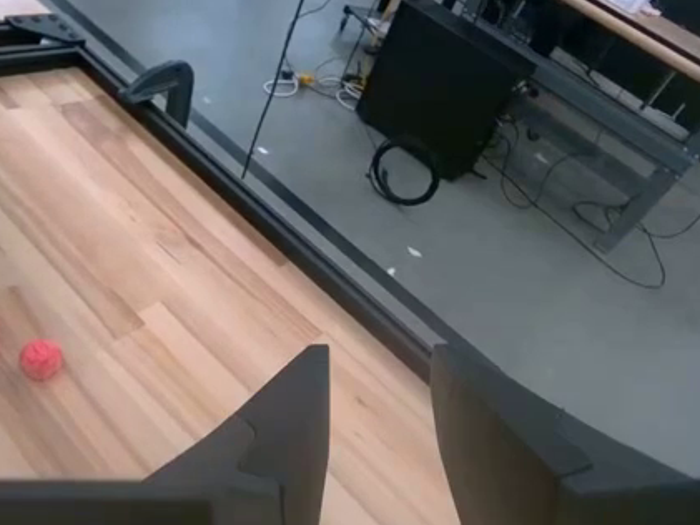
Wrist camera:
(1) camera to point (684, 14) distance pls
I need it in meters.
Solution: 2.420 m
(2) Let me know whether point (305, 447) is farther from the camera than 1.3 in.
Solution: yes
